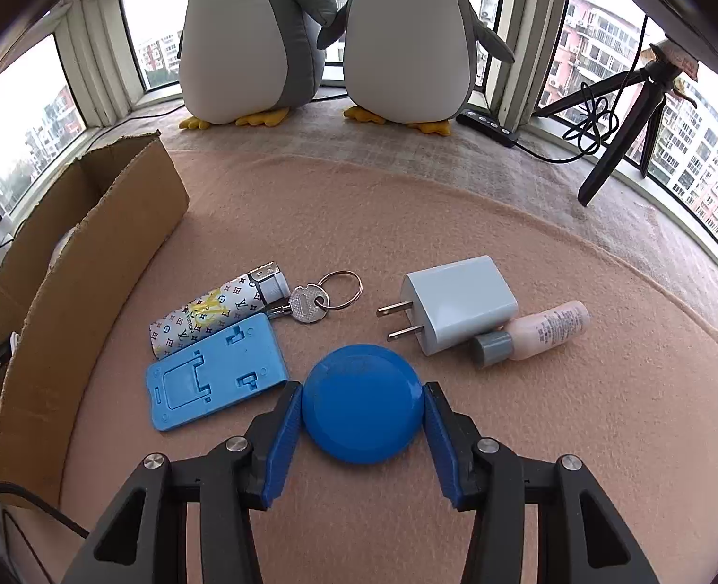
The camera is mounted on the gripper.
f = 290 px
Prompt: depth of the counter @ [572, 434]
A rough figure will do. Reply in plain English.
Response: 107 mm, roughly.

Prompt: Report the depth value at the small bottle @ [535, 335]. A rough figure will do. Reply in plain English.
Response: Somewhere near 118 mm.

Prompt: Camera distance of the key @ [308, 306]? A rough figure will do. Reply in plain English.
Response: Around 144 mm.

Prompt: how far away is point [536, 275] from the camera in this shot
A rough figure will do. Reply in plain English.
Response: It's 158 mm away.

